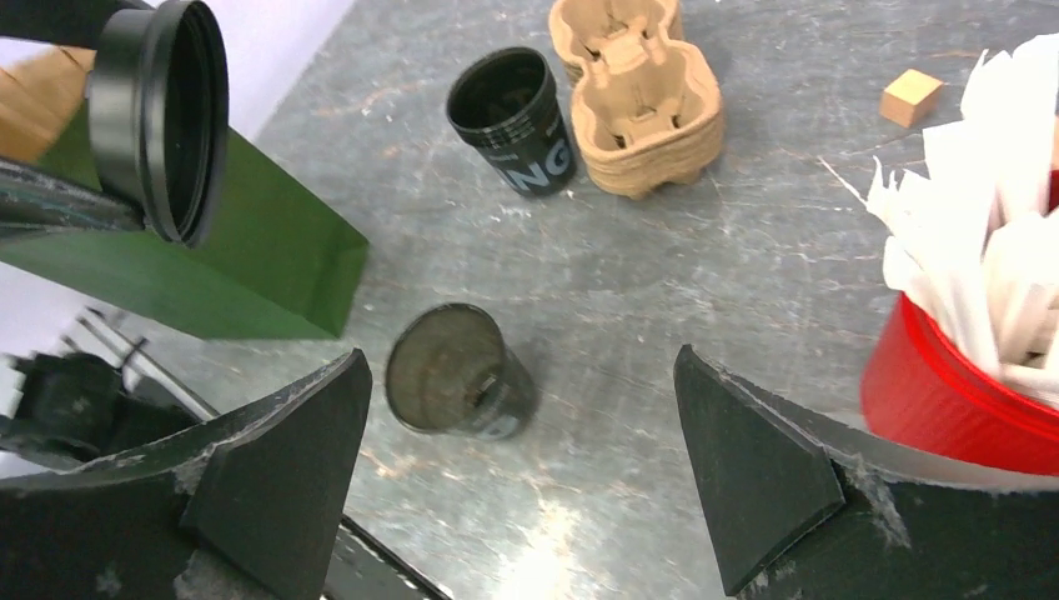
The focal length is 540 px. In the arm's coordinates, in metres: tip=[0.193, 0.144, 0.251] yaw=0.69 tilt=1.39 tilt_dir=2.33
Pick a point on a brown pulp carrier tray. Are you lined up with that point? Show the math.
Brown pulp carrier tray: pixel (645, 103)
Where the gripper would land if it went straight down: (666, 491)
Offset right in the image ≈ 0.027 m (measured parallel to the ground, though from here the point appears left of the landing spot)
Offset up in the image ≈ 0.292 m
Image right, in the arm's axes = (cos(yaw), sin(yaw)) = (cos(0.69), sin(0.69)) = (0.771, 0.637)
Image up, in the arm's axes = (-sin(yaw), cos(yaw)) = (-0.637, 0.771)
Move = offset right × image right + offset up × image up = 0.027 × (0.771, 0.637) + 0.292 × (-0.637, 0.771) = (-0.165, 0.242) m
New position = tip + move = (0.193, 0.144) + (-0.165, 0.242) = (0.028, 0.386) m
Distance to move = √((-0.165)² + 0.242²) = 0.293 m
Lined up (within 0.02 m)? 0.293 ≥ 0.02, so no
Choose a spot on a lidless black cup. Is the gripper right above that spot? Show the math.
Lidless black cup: pixel (501, 106)
Where the gripper would land if it went straight down: (666, 491)
Offset right in the image ≈ -0.094 m
Offset up in the image ≈ 0.321 m
Image right, in the arm's axes = (cos(yaw), sin(yaw)) = (cos(0.69), sin(0.69)) = (0.771, 0.637)
Image up, in the arm's axes = (-sin(yaw), cos(yaw)) = (-0.637, 0.771)
Move = offset right × image right + offset up × image up = -0.094 × (0.771, 0.637) + 0.321 × (-0.637, 0.771) = (-0.277, 0.188) m
New position = tip + move = (0.193, 0.144) + (-0.277, 0.188) = (-0.084, 0.332) m
Distance to move = √((-0.277)² + 0.188²) = 0.335 m
Lined up (within 0.02 m)? 0.335 ≥ 0.02, so no
